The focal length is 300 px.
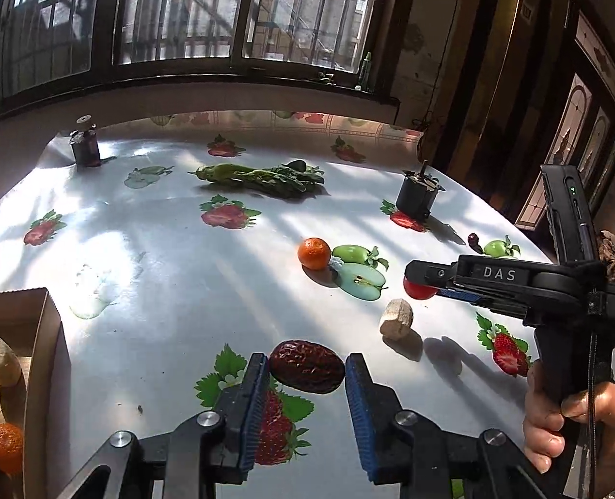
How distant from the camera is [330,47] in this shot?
3.882 feet

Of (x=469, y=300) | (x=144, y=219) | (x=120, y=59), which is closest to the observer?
(x=469, y=300)

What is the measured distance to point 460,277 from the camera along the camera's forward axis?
16.4 centimetres

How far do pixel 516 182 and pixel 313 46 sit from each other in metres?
1.290

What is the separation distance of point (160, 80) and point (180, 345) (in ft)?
3.866

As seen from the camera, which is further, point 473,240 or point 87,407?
point 473,240

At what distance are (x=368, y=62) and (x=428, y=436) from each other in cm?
151.4

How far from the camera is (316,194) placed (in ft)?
1.497

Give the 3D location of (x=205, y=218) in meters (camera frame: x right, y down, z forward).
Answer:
(-0.125, -0.040, 0.353)

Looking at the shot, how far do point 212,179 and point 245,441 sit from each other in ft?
1.356

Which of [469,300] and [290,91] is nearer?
[469,300]

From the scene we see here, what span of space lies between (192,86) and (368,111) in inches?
31.37

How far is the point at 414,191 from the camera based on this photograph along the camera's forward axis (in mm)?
441

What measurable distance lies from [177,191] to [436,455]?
1.416 ft

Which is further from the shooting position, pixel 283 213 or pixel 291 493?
pixel 283 213

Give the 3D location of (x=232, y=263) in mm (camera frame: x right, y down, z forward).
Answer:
(-75, 13, 294)

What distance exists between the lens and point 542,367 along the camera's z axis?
13.8 cm

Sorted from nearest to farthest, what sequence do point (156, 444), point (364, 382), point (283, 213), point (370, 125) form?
point (156, 444) → point (364, 382) → point (283, 213) → point (370, 125)

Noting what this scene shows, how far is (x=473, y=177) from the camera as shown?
49.70 inches

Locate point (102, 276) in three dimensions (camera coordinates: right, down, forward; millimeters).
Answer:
(-204, 21, 247)

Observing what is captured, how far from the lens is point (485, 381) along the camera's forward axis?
0.221 meters

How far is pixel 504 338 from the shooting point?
0.883 feet

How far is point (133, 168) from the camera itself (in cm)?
45.6
